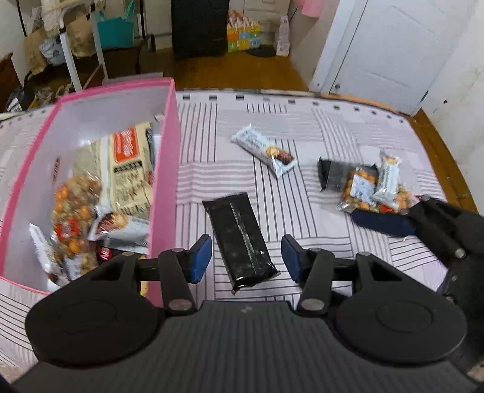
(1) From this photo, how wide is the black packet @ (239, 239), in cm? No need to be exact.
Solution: 6 centimetres
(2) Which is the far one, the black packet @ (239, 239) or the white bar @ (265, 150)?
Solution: The white bar
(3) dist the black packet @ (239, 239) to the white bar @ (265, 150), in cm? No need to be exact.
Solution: 14 centimetres
